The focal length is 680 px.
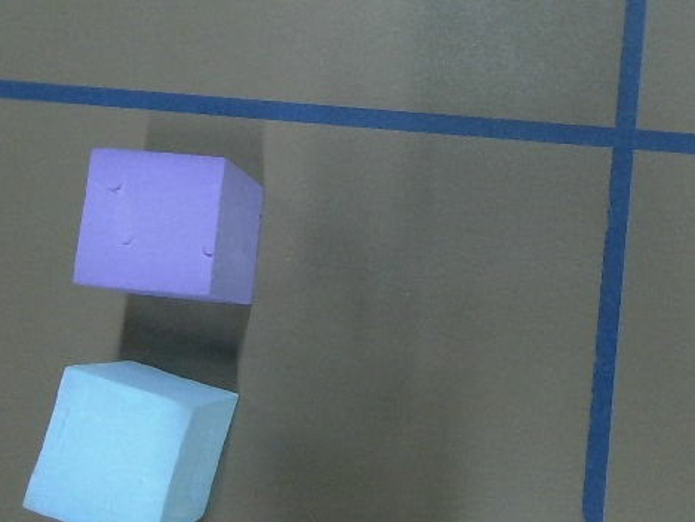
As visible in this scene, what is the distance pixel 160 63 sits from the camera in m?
0.37

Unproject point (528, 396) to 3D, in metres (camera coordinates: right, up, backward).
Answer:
(0.087, -0.065, -0.324)

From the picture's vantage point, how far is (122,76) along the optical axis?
373 mm

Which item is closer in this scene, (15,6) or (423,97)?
(423,97)

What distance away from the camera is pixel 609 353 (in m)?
0.32

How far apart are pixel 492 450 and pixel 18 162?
288 mm

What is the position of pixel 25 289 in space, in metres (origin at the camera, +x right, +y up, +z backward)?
(-0.167, -0.015, -0.368)

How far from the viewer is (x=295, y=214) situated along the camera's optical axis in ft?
1.15

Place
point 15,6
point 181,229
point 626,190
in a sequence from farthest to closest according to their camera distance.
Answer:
point 15,6 > point 626,190 > point 181,229

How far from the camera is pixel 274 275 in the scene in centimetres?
34.9

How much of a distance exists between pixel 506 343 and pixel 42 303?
0.24 metres

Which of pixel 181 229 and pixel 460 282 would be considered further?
pixel 460 282

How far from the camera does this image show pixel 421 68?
0.35 m

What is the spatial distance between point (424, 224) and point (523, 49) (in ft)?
0.34

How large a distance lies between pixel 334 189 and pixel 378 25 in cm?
8.8

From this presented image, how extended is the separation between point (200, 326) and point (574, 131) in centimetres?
21.2

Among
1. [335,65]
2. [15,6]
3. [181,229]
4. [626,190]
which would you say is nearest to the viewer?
[181,229]

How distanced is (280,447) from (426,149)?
0.17 meters

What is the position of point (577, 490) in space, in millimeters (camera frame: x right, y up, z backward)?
(109, -108, -316)

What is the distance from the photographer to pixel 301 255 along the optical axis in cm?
34.8

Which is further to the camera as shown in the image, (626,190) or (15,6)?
(15,6)

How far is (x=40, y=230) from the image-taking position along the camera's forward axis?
37.0 cm

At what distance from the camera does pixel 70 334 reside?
36.2 cm
